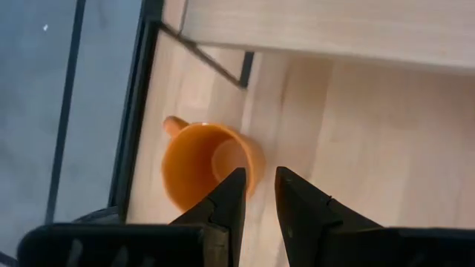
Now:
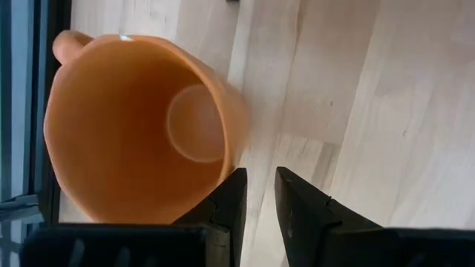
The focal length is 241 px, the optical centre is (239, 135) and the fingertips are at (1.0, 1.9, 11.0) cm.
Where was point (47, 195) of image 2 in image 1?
[122, 208]
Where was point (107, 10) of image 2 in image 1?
[168, 97]
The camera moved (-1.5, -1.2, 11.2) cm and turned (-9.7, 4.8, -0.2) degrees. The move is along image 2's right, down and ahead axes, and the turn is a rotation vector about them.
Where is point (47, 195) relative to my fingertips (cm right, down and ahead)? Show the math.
Same point in image 1: (122, 208)
Lens distortion: small
Corrected for the turn = (122, 208) rotated by (9.7, -4.8, 0.2) degrees = (101, 167)
Disparity in x = 101 − 47 = 54 px
Pixels from centre = 101 − 239 = -138 px
Depth = (focal length × move right − pixels from centre × move ahead) ÷ disparity = (241 × (-1.5) − (-138) × 11.2) ÷ 54 = (-361.5 − (-1545.6)) ÷ 54 = 1184.1 ÷ 54 = 21.9 cm
Right of the camera ≈ -17.7 cm
Down from the camera ≈ 5.5 cm
From the fingertips = (right, down, depth) − fingertips = (-17.7, 5.5, 21.9) − (1.0, 1.9, 11.0) = (-18.7, 3.6, 10.9) cm
If I closed now, would that point be between the fingertips? no
